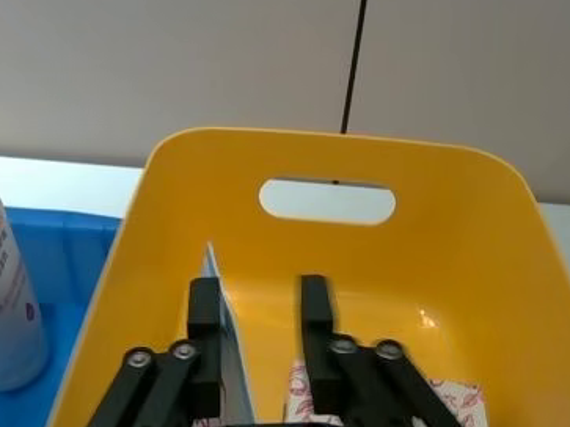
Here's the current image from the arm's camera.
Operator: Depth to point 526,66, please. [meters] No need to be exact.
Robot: 0.47 meters
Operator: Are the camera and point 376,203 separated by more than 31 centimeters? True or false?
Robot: true
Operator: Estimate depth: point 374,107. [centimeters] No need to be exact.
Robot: 49 centimeters
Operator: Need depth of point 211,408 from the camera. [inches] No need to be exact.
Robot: 6 inches
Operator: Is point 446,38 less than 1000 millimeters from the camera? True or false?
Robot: true
